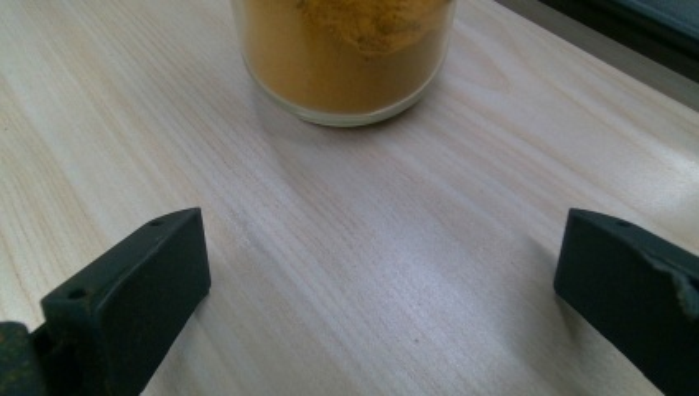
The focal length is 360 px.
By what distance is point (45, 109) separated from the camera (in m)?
0.158

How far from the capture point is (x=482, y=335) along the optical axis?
11.5 cm

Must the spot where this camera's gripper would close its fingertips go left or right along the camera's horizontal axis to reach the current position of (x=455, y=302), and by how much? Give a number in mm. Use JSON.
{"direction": "right", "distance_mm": 27}

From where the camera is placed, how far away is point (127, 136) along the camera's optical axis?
0.151 m

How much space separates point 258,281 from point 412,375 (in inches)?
2.30

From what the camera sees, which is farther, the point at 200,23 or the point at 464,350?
the point at 200,23

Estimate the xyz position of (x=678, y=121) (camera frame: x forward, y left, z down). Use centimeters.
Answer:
(15.6, -14.5, -3.3)

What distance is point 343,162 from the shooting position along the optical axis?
14.5 centimetres

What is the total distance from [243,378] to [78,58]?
172 millimetres

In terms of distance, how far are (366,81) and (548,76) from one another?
0.094 meters

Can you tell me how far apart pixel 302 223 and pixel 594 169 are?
11.9 centimetres

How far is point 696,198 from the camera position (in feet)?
0.457

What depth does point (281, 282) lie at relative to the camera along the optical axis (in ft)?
0.402

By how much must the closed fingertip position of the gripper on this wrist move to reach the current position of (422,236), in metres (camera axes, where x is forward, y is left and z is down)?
(0.018, -0.018, 0.008)

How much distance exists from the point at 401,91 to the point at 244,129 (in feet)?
0.222

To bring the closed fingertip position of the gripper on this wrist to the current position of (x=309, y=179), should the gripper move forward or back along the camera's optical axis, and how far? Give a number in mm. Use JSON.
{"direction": "forward", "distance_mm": 29}

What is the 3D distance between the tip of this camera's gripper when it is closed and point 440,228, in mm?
33

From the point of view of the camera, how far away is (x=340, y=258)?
0.415ft

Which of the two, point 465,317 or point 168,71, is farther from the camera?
point 168,71

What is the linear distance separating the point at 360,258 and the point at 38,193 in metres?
0.127

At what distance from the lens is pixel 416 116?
0.157 m

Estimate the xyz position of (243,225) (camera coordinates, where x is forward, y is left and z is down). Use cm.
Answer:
(13.2, 3.9, 1.0)

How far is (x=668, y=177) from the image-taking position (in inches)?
5.61

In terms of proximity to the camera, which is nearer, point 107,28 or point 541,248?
point 541,248

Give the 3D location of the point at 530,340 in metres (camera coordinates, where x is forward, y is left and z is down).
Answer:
(0.114, -0.058, 0.046)
